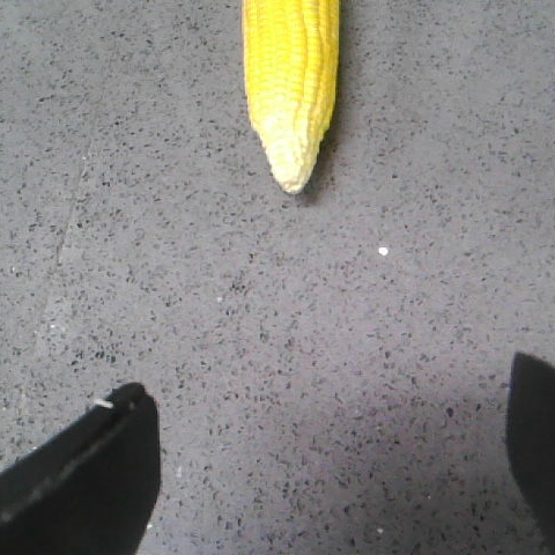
in-hand camera vertical offset from the gripper axis to the corn located at (291, 35) (millimetres; count up as positive): 77
left or right from the jaws to the corn located at (291, 35): left
end effector to the corn located at (291, 35) axial (millimetres): 185
